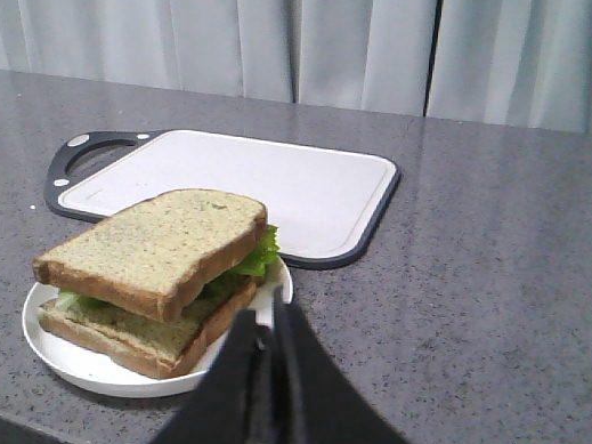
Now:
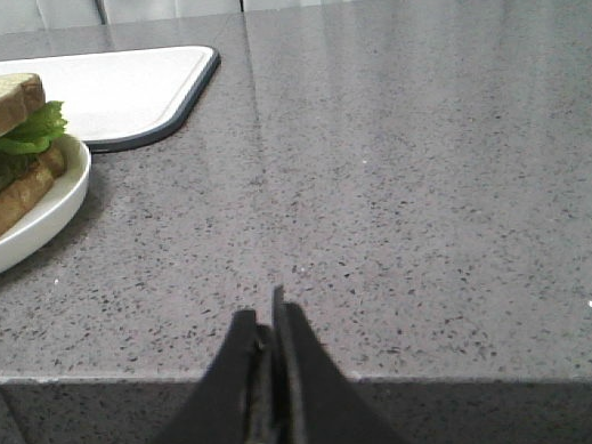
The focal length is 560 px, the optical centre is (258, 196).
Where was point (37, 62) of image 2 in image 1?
[239, 141]
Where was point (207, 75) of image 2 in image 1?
[388, 197]
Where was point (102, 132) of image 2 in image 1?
[295, 246]
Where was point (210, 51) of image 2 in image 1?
[393, 168]
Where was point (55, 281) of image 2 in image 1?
hidden
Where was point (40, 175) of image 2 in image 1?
[250, 289]
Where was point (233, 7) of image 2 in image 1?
[416, 109]
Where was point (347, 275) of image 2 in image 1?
out of view
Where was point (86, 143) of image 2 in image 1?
[283, 258]
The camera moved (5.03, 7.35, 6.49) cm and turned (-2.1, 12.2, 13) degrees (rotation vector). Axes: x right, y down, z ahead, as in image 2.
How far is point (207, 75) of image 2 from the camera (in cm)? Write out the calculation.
Same point in image 1: (388, 197)
Lens distortion: small
Without the rotation = (388, 197) rotated by (2.1, -12.2, -13) degrees = (262, 162)
Shift in y = 162 - 75 = 87 px
Pixels from centre = 162 - 196 = -34 px
Depth = (focal length * move down - pixels from centre * move ahead) / shift = (560 * 7.35 - (-34) * 6.49) / 87 = (4116 - (-220.66)) / 87 = 4336.66 / 87 = 49.8 cm
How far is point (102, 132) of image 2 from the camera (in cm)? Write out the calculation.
Same point in image 1: (295, 246)
Lens distortion: small
Without the rotation = (295, 246) rotated by (2.1, -12.2, -13) degrees = (184, 230)
Shift in y = 230 - 132 = 98 px
Pixels from centre = 230 - 196 = 34 px
Depth = (focal length * move down - pixels from centre * move ahead) / shift = (560 * 7.35 - 34 * 6.49) / 98 = (4116 - 220.66) / 98 = 3895.34 / 98 = 39.7 cm
